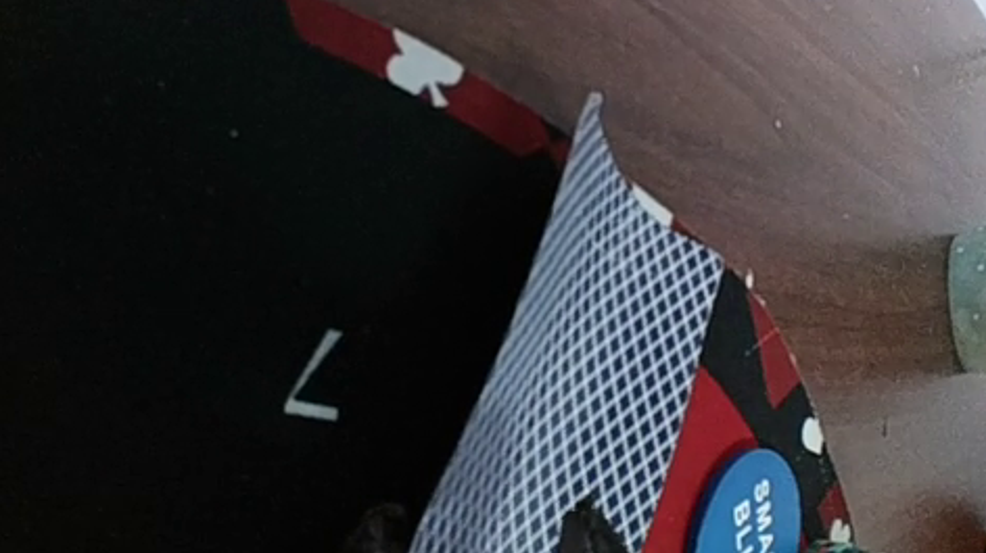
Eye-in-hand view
Which would survive longer if the image were gradually cropped from the left: the dealt card at pixel x=571, y=391 or the blue button at pixel x=738, y=547? The blue button.
Which way, left or right, should you tell someone standing in front of the camera and facing it to turn so the blue button at pixel x=738, y=547 is straight ahead? Left.
